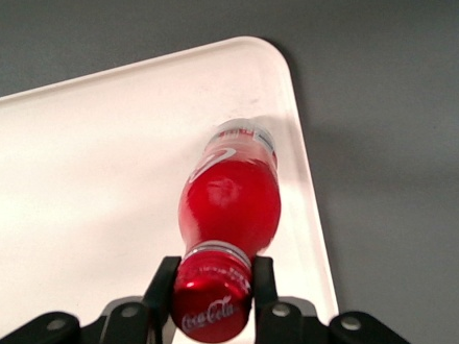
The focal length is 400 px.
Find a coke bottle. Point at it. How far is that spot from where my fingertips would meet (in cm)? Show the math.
Where the fingertips would meet: pixel (211, 280), depth ≈ 15.5 cm
Coke bottle: pixel (230, 198), depth ≈ 17.9 cm
Forward = object depth - fingertip depth = 17.9 - 15.5 = 2.4 cm
Right of the fingertips ≈ 0.7 cm
Down from the fingertips ≈ -2.8 cm
Total distance = sqrt(forward^2 + right^2 + down^2) = sqrt(2.4^2 + 0.7^2 + (-2.8)^2) = 3.8 cm
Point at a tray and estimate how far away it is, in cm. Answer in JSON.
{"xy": [42, 191], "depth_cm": 36.0}
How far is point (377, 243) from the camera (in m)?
0.33
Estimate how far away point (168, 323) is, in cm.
13.0
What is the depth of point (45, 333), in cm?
9.9
